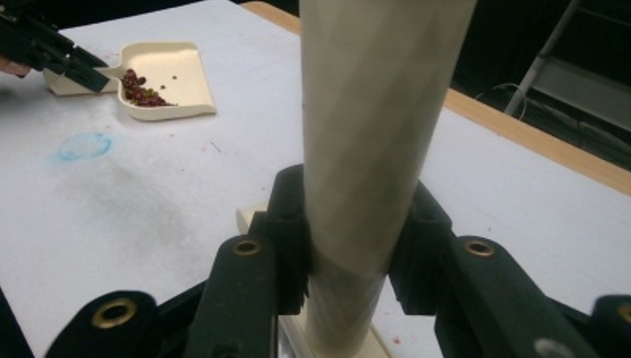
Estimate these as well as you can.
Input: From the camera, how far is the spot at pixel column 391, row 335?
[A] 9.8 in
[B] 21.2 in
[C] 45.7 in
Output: [A] 9.8 in
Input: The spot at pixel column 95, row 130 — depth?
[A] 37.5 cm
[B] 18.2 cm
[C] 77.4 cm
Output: [A] 37.5 cm
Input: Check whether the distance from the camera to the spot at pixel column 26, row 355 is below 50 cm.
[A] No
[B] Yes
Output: [B] Yes
